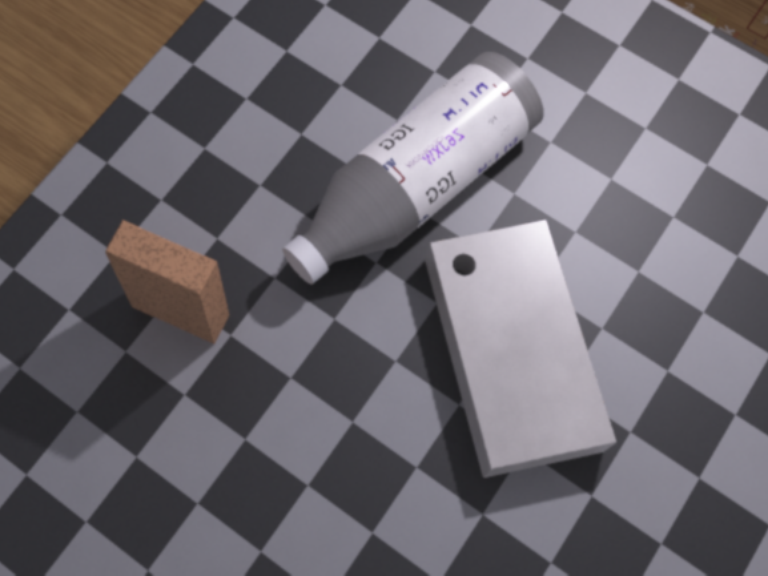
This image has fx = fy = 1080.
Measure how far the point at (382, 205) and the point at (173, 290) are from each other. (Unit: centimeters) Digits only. 14
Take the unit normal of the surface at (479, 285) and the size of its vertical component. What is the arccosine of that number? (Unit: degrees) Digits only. 0
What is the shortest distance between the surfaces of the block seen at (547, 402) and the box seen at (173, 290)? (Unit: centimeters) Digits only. 14
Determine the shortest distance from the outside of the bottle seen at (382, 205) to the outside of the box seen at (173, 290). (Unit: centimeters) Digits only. 5
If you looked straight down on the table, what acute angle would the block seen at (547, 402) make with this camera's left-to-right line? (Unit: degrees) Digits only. 77
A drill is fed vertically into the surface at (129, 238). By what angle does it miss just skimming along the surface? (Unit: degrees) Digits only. 90
